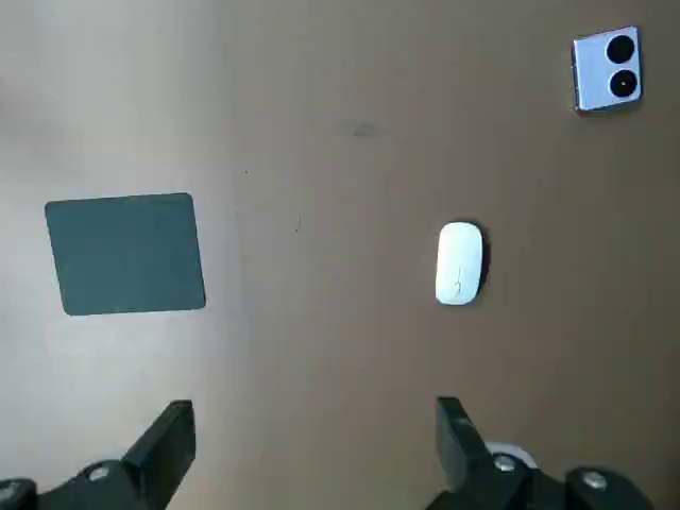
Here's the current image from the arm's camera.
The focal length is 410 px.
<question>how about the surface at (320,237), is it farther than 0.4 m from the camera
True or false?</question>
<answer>true</answer>
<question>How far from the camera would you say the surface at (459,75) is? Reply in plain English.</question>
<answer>0.520 m.</answer>
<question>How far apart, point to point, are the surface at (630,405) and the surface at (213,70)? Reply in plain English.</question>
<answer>They're about 0.740 m apart.</answer>
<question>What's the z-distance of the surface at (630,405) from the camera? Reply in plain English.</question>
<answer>The surface at (630,405) sits about 0.587 m away.</answer>
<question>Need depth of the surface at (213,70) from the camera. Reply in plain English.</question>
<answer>Looks like 0.528 m.</answer>
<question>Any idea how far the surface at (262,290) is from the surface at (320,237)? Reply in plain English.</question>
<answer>Around 0.110 m.</answer>
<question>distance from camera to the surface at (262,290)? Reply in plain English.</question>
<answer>Estimated at 0.575 m.</answer>
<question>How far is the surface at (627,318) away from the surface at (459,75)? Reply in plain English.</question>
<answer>That's roughly 0.403 m.</answer>
